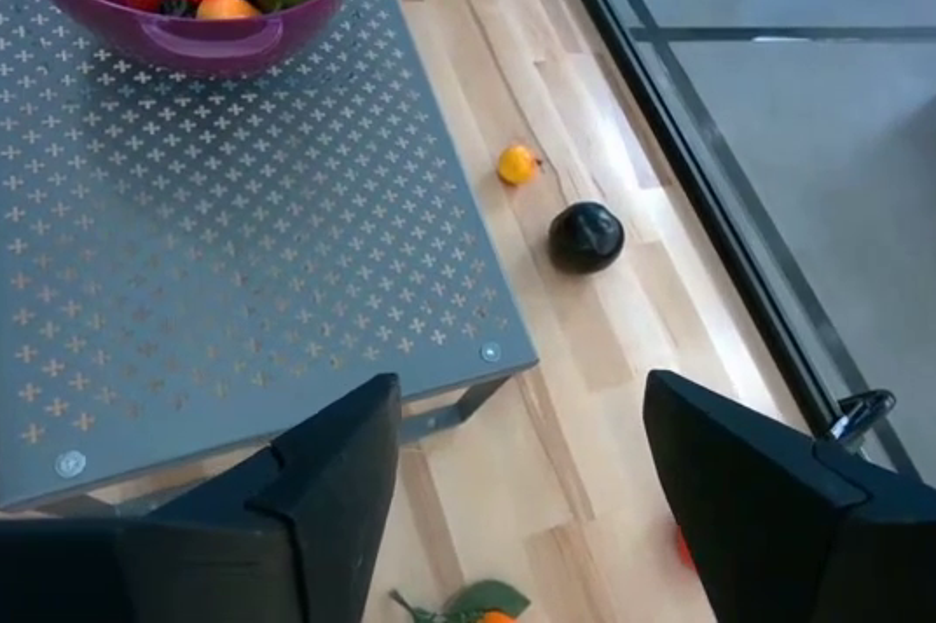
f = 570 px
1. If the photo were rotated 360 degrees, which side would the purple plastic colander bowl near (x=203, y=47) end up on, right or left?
Left
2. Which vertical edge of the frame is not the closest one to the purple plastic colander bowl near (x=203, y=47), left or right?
Right
